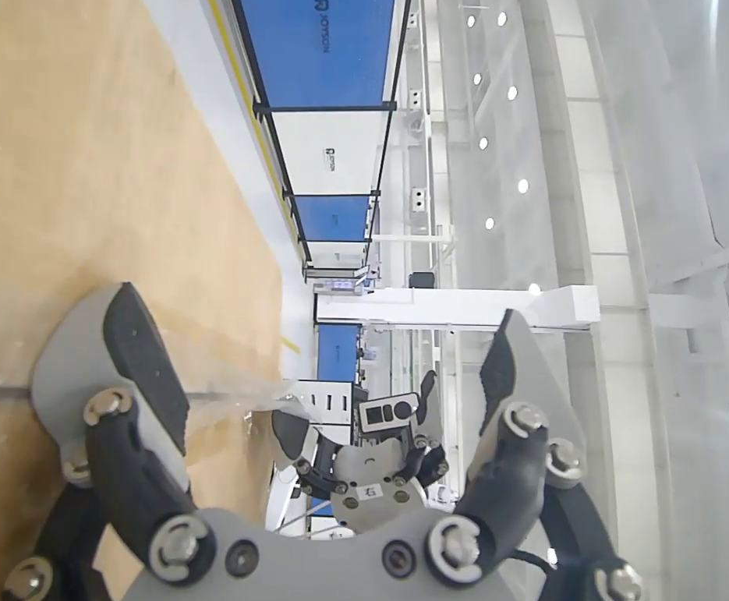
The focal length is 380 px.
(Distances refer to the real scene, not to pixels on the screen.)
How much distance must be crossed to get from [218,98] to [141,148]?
8.304 feet

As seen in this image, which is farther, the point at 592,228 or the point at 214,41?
the point at 592,228

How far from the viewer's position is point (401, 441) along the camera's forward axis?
0.979 feet

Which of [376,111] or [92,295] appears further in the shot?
[376,111]

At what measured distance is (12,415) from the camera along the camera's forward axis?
0.070m

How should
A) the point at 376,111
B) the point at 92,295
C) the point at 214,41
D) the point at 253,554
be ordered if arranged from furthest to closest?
the point at 376,111
the point at 214,41
the point at 92,295
the point at 253,554

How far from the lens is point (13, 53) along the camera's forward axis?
6.9 centimetres

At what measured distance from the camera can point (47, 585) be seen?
59 mm

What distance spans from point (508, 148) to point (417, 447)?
7.879 m

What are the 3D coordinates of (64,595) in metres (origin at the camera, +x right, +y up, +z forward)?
(-0.055, -0.055, 0.060)

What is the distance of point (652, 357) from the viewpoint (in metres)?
6.094

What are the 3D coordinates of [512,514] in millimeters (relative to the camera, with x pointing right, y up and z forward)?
(26, -38, 68)

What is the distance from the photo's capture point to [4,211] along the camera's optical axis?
0.068 metres

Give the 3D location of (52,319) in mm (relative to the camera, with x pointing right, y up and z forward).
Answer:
(-75, -5, 80)

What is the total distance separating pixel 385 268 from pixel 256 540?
7250 millimetres

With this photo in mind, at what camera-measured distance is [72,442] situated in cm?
7.5

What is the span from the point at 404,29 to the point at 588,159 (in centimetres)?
514.9

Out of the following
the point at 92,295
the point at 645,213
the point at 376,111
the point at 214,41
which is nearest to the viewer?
the point at 92,295

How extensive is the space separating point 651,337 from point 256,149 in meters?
6.470

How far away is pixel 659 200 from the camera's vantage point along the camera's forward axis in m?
5.730

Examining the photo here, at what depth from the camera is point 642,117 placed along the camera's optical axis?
578.6 cm

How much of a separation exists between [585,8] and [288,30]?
21.919ft

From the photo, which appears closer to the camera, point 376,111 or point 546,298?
point 376,111
